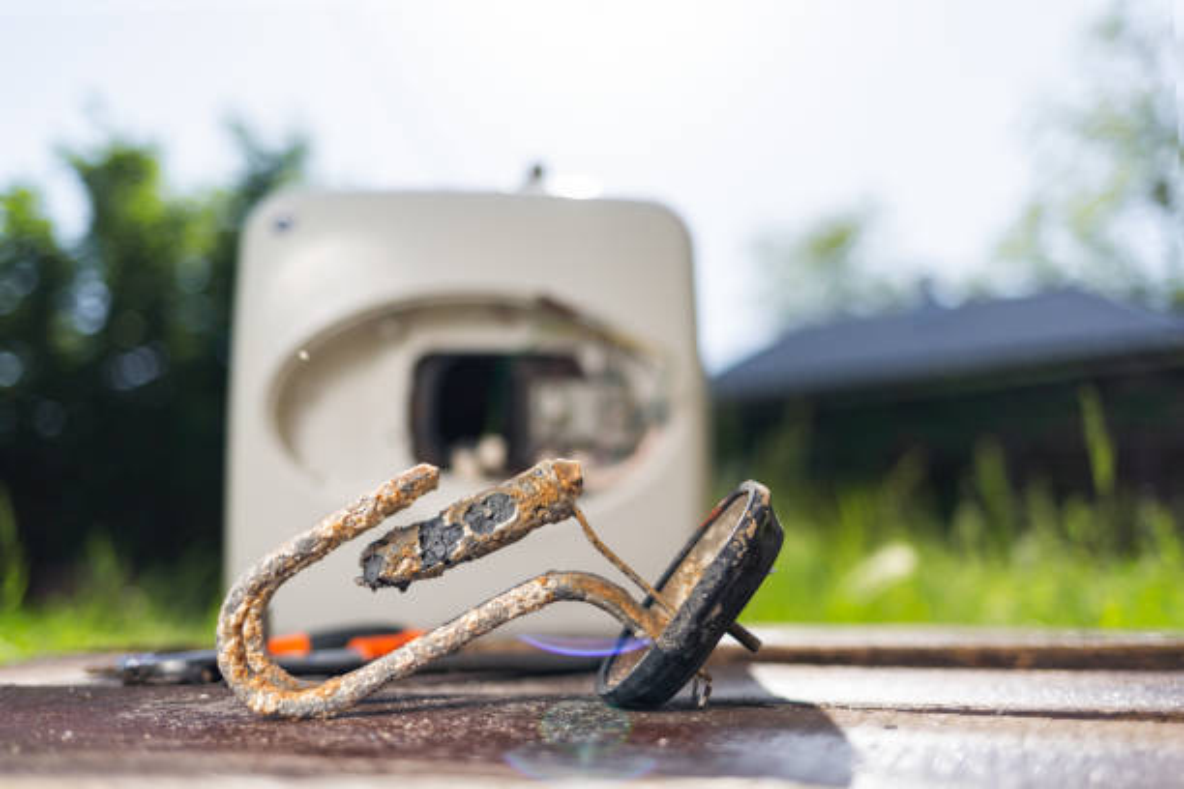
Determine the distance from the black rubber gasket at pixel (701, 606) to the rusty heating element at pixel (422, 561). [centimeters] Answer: 10.6 cm
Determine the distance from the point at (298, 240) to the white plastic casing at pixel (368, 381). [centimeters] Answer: 10.0 cm
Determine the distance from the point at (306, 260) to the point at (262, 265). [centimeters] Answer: 3.3 cm
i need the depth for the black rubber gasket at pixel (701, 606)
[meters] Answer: 0.586 m
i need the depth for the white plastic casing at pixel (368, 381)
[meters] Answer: 1.020 m
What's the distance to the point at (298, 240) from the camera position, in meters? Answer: 1.018 m
